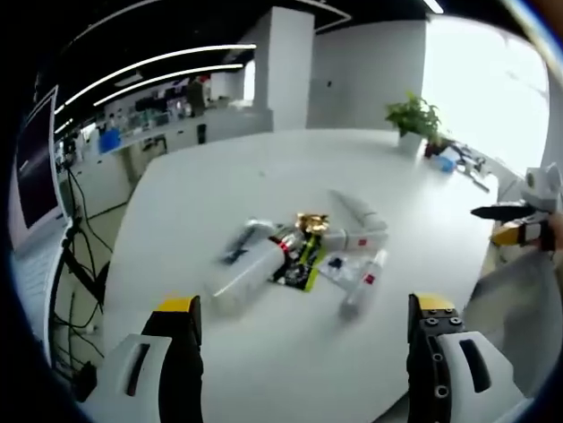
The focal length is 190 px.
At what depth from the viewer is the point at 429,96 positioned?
1.43m

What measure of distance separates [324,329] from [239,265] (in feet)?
0.45

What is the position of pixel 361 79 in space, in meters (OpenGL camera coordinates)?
(1.119, 1.965, -2.119)

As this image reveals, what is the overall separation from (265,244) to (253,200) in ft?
0.64

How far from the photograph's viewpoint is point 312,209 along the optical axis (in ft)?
1.34

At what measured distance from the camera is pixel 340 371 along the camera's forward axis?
14.8 cm

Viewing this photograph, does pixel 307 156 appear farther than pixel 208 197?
Yes

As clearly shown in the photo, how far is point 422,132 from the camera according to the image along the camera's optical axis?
726mm

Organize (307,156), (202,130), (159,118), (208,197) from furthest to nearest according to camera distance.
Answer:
(159,118)
(202,130)
(307,156)
(208,197)

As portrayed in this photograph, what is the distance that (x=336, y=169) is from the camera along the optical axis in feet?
1.96

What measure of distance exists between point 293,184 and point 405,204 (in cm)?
30.7

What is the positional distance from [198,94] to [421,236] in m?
4.12

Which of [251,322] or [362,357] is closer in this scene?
[362,357]

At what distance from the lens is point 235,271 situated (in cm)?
23.1

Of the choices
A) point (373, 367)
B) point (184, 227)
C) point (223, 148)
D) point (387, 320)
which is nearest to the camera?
point (373, 367)

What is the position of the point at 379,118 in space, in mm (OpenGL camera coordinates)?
(1355, 1324, -2186)

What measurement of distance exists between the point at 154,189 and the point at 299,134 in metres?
0.82

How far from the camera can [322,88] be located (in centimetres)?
275.4

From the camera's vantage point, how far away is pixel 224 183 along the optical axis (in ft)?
1.72

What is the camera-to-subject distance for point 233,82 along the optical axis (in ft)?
15.02

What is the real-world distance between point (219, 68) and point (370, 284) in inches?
240.35

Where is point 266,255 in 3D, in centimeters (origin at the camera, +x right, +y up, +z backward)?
(-2.1, -6.0, -25.4)
